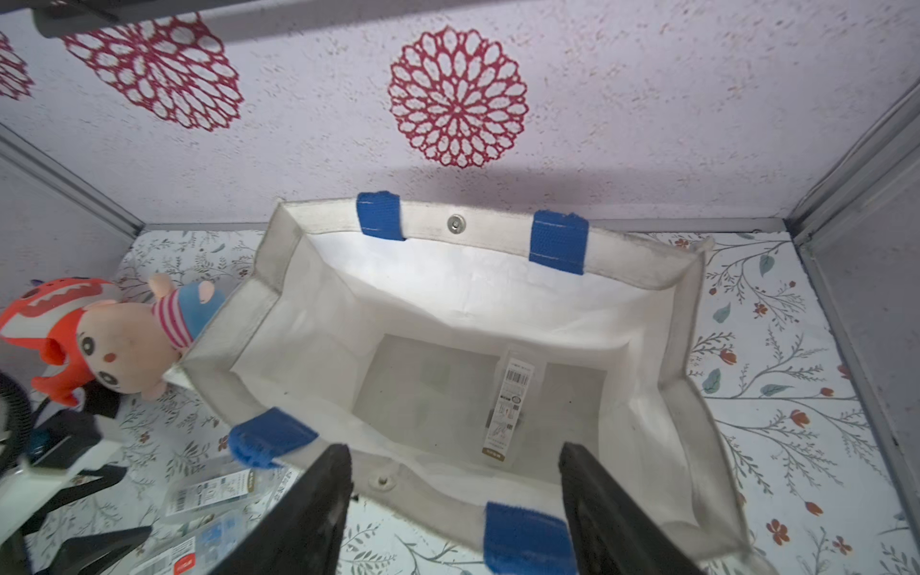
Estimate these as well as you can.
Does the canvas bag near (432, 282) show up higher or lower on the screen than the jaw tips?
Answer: higher
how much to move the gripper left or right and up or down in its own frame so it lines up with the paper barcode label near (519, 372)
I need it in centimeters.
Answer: right by 5.9 / down by 12.5
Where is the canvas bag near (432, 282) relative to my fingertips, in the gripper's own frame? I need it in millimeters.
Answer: left by 23 / down by 38 / forward by 189
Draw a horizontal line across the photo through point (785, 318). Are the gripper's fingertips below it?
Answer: yep
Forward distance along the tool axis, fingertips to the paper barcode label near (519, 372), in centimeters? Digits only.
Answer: 18.0
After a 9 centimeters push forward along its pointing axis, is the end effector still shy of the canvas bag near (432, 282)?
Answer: yep
